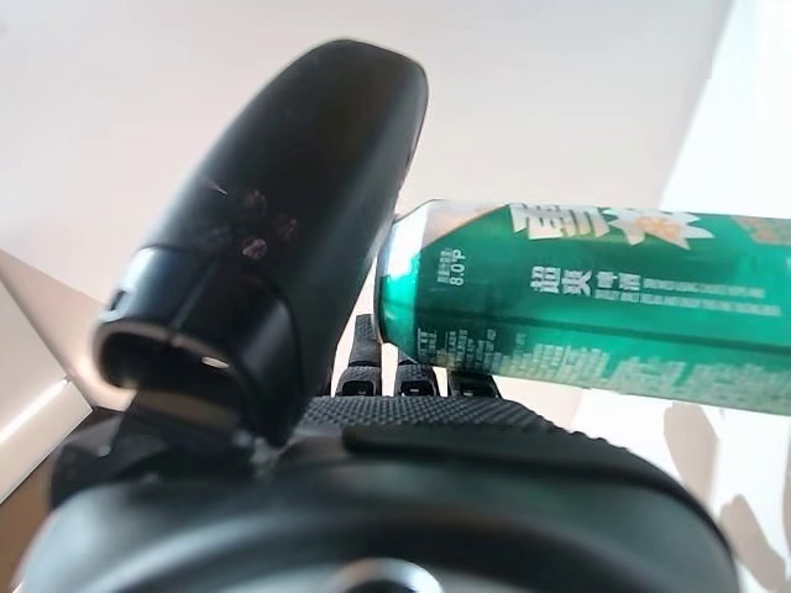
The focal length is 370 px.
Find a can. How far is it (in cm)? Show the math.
Pixel: (581, 310)
Endpoints: (580, 385), (592, 206)
Size in pixels = sqrt((592 - 580)^2 + (385 - 206)^2) = 179 px
Actual size ≈ 5.7 cm
Depth = focal length * actual size / size in pixels = 370 * 5.7 / 179 = 11.8 cm
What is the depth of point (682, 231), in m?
0.111
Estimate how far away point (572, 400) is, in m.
0.388
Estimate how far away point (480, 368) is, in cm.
12.5
